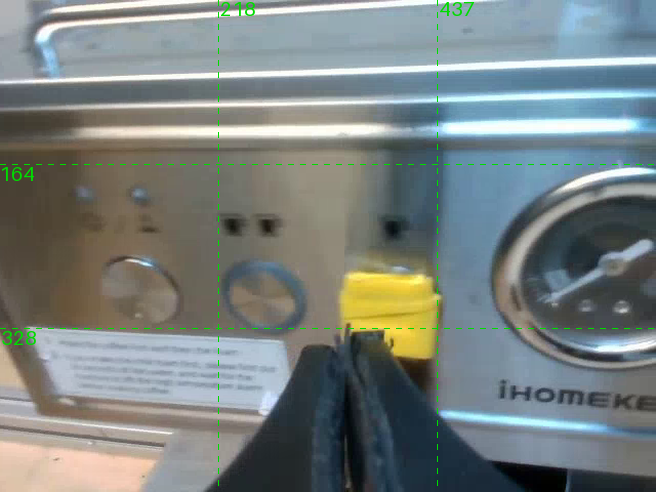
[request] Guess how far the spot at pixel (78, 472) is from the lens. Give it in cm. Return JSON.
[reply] {"value_cm": 46.3}
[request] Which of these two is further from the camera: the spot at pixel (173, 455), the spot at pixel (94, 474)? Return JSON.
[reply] {"value": "spot at pixel (94, 474)"}
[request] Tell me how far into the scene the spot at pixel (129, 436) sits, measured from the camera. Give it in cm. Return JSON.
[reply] {"value_cm": 48.3}
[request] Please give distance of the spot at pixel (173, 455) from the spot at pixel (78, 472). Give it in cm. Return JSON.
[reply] {"value_cm": 11.6}
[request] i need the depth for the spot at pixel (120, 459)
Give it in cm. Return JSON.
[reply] {"value_cm": 46.8}
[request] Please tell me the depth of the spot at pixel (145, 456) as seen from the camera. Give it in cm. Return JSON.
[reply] {"value_cm": 46.8}
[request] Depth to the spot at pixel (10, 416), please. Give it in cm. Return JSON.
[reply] {"value_cm": 50.4}
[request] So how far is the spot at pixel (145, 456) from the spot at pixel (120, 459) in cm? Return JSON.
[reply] {"value_cm": 1.9}
